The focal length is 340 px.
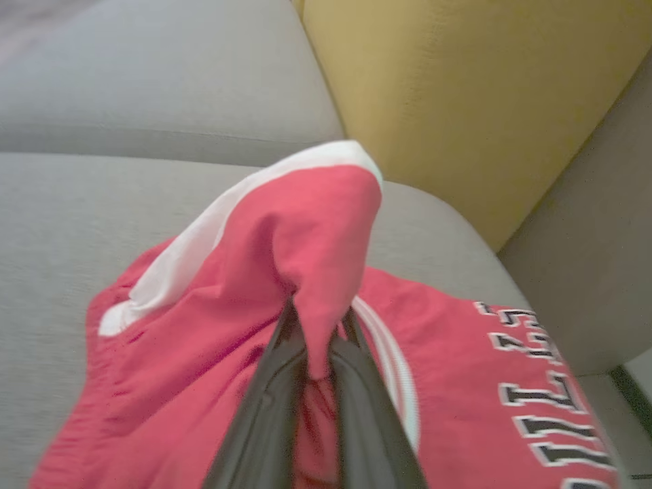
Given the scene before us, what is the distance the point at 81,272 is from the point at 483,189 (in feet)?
1.614

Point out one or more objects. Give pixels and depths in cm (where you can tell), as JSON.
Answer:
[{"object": "yellow cushion", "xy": [475, 96], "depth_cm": 41.1}, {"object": "garment", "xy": [312, 245]}]

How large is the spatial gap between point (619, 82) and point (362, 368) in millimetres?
537

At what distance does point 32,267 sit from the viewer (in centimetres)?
20.7

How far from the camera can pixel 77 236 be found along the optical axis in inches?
9.31

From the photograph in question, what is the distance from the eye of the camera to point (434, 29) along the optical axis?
38.8cm

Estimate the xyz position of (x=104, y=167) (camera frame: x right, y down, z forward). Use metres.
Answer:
(-0.212, -0.074, 0.317)

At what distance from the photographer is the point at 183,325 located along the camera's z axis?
0.395ft

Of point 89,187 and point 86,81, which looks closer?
point 89,187

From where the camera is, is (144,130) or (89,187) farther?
(144,130)

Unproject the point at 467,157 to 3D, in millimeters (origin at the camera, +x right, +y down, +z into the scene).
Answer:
(188, -116, 463)

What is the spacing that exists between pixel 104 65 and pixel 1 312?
18.94 inches

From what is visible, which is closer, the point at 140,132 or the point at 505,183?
the point at 140,132

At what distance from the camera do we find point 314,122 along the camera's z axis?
1.804 ft

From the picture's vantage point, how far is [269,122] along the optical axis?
507 millimetres

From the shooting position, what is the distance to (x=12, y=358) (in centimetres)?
16.4

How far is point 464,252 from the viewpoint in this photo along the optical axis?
33.8 centimetres

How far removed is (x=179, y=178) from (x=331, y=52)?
599 mm
